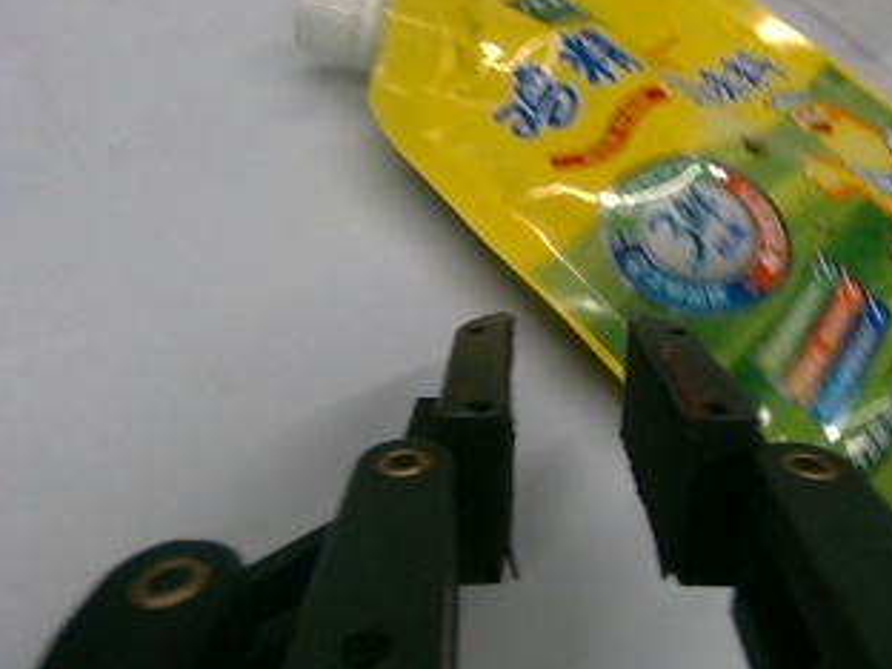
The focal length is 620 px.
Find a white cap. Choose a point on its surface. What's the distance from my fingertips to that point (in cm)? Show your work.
Where the fingertips would meet: pixel (562, 373), depth ≈ 11.4 cm
White cap: pixel (338, 21), depth ≈ 16.7 cm
Ahead = object depth − fingertip depth = 16.7 − 11.4 = 5.3 cm
Right of the fingertips ≈ -5.6 cm
Down from the fingertips ≈ -9.2 cm
Straight-line distance = √(ahead² + right² + down²) = √(5.3² + (-5.6)² + (-9.2)²) = 12.0 cm
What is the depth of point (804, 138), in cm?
16.5
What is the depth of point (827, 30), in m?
0.240
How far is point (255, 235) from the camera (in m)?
0.146
